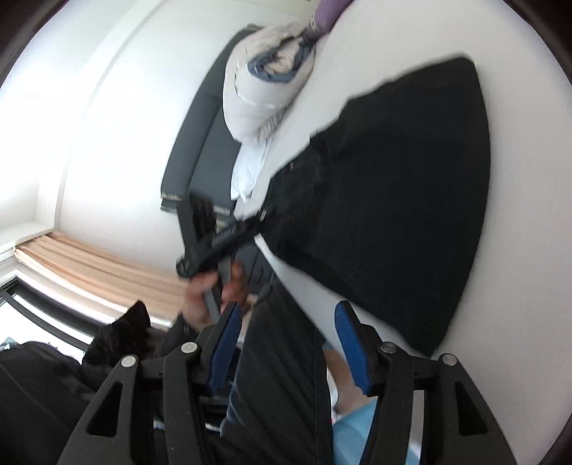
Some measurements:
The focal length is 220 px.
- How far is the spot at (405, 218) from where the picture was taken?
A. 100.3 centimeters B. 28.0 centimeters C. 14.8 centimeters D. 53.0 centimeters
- C
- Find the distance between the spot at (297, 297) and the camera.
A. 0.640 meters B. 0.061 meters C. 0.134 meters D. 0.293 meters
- D
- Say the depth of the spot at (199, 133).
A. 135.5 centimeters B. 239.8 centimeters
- A
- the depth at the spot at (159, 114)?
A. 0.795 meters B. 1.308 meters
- B
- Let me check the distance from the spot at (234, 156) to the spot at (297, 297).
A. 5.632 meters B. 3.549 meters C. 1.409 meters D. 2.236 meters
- C
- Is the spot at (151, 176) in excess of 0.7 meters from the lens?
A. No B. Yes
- B
